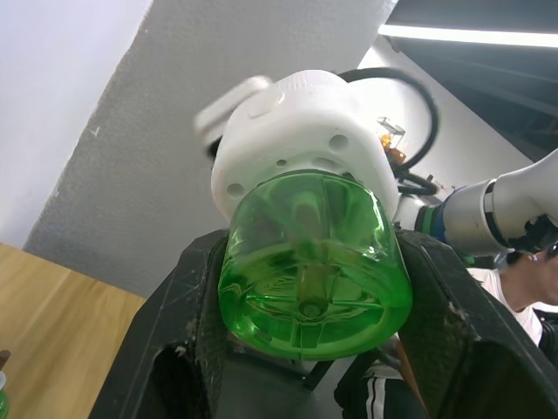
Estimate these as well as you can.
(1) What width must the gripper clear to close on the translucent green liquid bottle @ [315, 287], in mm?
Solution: 39mm
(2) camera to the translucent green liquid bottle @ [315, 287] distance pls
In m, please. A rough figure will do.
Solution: 0.07m
